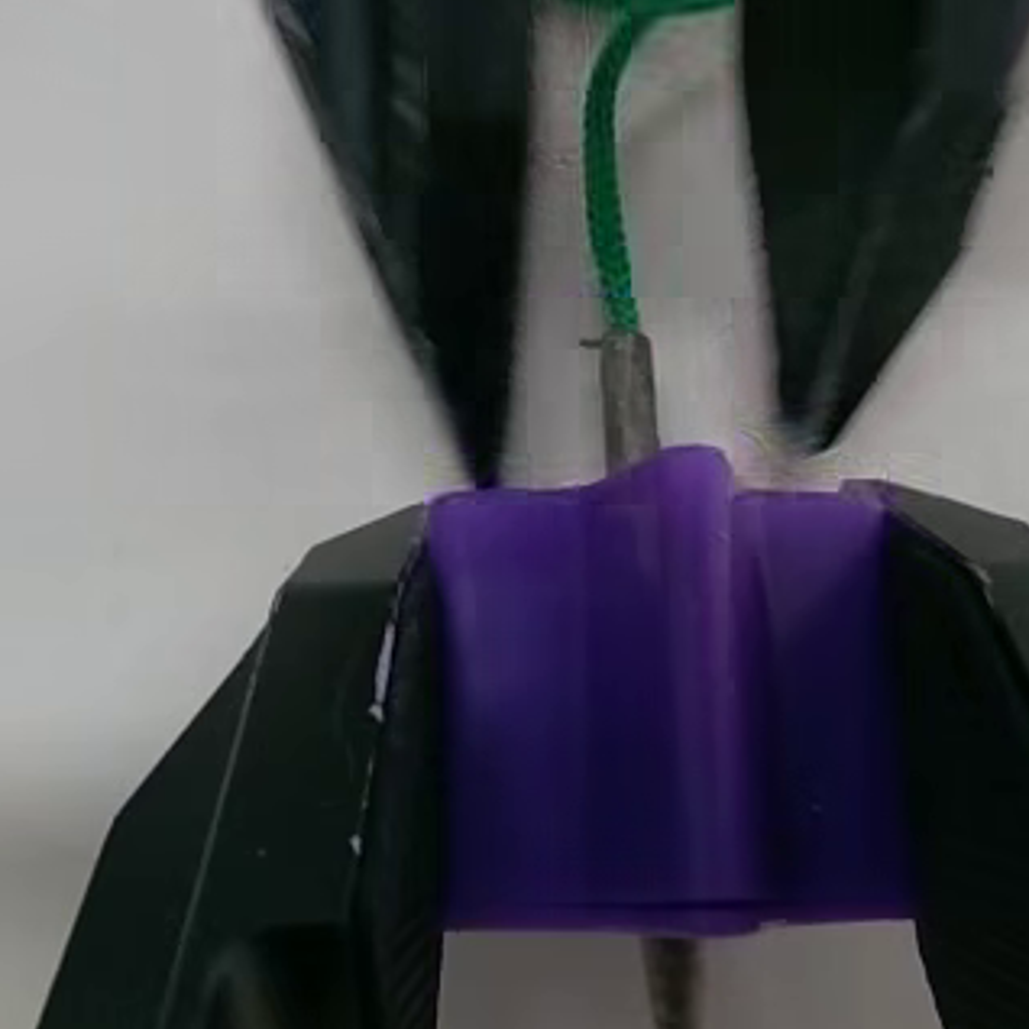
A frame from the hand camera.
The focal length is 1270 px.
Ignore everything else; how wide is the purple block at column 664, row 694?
2.9 centimetres
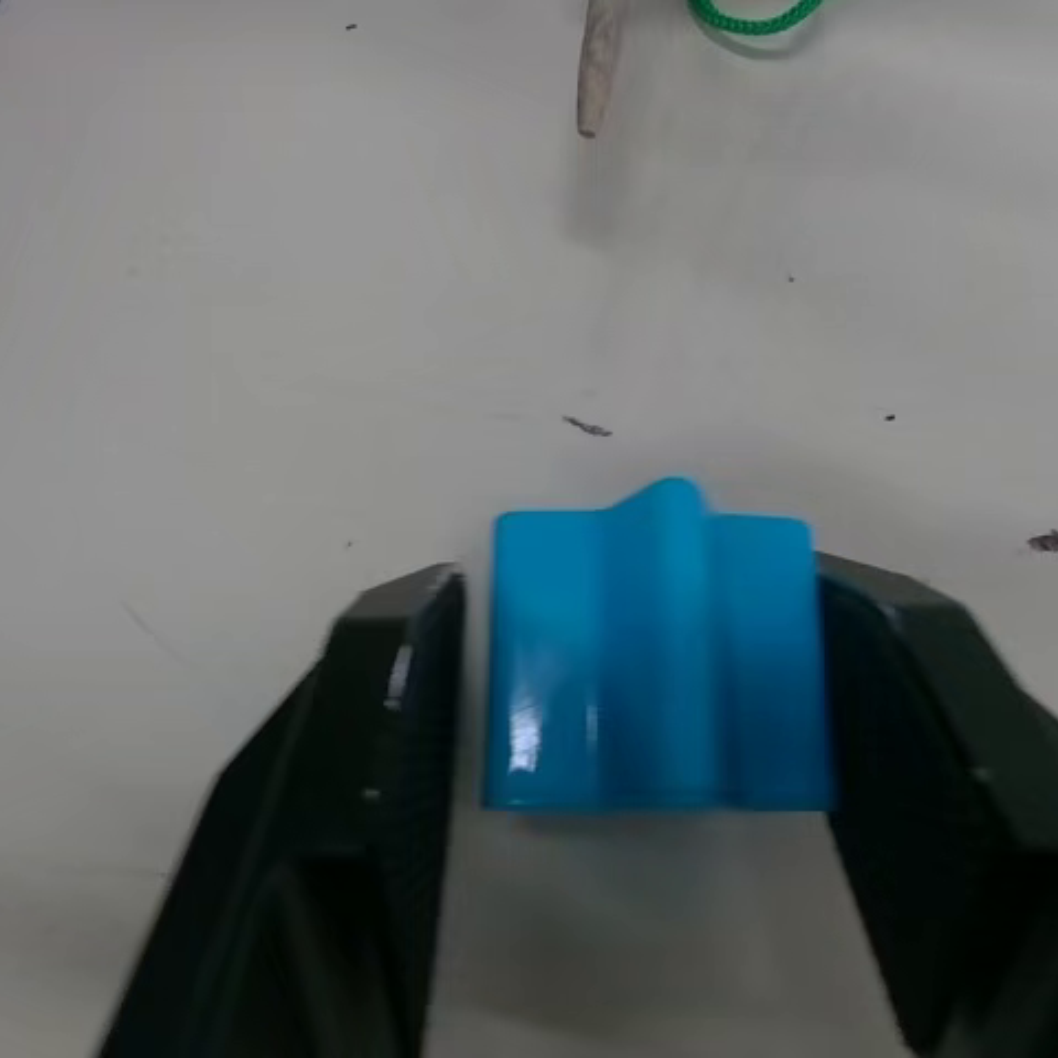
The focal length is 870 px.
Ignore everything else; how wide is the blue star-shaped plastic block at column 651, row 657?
3.3 centimetres
